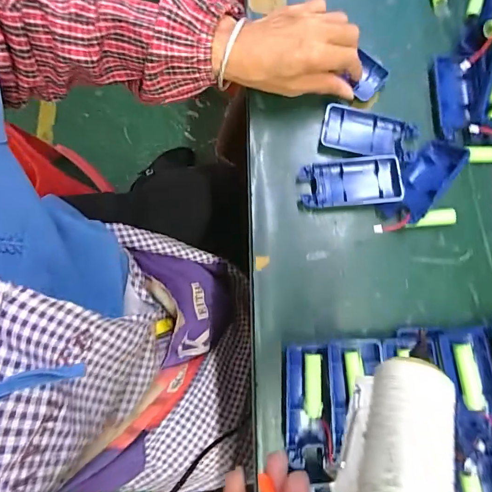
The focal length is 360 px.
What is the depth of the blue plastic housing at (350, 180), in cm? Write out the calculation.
Edges: (296, 186), (402, 179)
Real span ≈ 10.3 cm
Span in pixels = √((402 - 296)² + (186 - 179)²) = 106 px
Depth = focal length × real span / span in pixels = 360 × 10.3 / 106 = 35.0 cm
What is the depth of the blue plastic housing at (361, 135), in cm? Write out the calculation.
Edges: (321, 124), (411, 143)
Real span ≈ 9.2 cm
Span in pixels = √((411 - 321)² + (143 - 124)²) = 92 px
Depth = focal length × real span / span in pixels = 360 × 9.2 / 92 = 36.0 cm
